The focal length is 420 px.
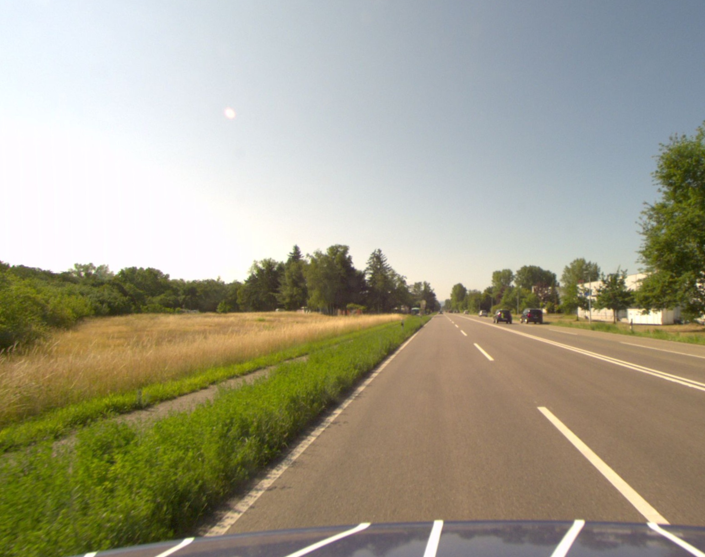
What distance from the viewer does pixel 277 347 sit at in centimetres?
1698

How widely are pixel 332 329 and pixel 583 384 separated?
58.7 feet

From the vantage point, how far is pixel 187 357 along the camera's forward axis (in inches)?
455

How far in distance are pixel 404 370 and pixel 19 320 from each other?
21295 mm

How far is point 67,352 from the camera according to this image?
2276 cm

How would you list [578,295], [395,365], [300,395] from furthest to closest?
[578,295] → [395,365] → [300,395]

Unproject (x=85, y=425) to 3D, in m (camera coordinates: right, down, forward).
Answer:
(-3.90, 2.28, 7.17)

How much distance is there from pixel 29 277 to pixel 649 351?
52210 mm

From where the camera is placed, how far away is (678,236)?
2507 centimetres

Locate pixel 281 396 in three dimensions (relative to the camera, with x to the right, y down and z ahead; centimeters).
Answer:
(-91, 166, 604)

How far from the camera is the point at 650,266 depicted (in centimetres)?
2833

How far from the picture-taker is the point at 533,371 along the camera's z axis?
31.9 feet

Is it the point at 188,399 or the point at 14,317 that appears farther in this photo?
the point at 14,317

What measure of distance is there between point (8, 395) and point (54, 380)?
0.55 metres

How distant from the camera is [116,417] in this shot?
310 inches

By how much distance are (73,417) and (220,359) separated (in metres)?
5.70

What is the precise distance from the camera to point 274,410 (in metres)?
5.58

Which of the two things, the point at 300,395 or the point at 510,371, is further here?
the point at 510,371

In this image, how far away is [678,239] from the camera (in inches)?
986

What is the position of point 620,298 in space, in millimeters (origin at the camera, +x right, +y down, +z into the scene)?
(30570, 2111, 42087)

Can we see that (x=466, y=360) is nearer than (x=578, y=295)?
Yes

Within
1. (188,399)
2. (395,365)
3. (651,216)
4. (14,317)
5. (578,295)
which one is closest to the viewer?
(188,399)

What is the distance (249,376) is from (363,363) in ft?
11.3
